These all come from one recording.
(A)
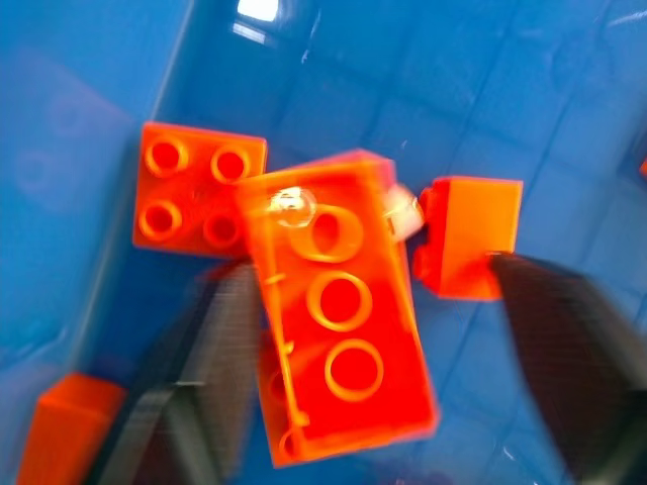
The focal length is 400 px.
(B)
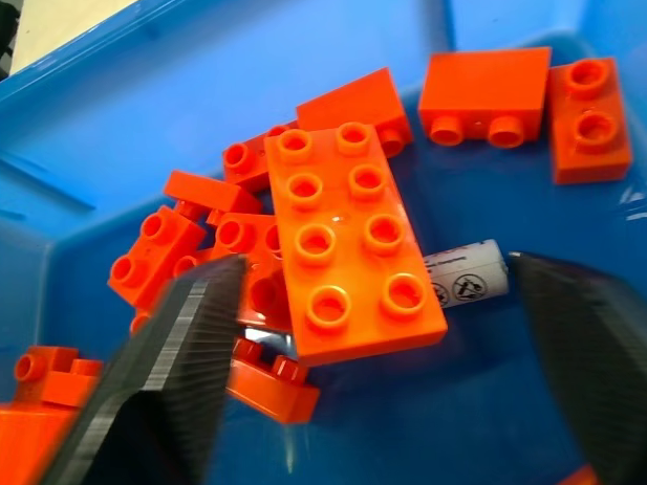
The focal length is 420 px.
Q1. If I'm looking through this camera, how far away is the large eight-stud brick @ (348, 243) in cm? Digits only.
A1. 9.0

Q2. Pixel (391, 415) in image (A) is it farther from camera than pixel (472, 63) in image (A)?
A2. No.

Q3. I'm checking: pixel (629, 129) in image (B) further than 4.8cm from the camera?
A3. Yes.

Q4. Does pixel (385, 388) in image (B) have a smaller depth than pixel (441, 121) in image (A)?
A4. Yes.

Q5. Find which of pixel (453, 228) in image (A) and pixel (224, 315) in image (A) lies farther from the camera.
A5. pixel (453, 228) in image (A)

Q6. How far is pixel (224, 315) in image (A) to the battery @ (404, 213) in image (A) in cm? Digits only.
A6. 5.9

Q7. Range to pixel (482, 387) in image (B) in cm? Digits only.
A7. 9.8

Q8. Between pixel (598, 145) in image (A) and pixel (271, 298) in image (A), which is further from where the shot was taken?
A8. pixel (598, 145) in image (A)

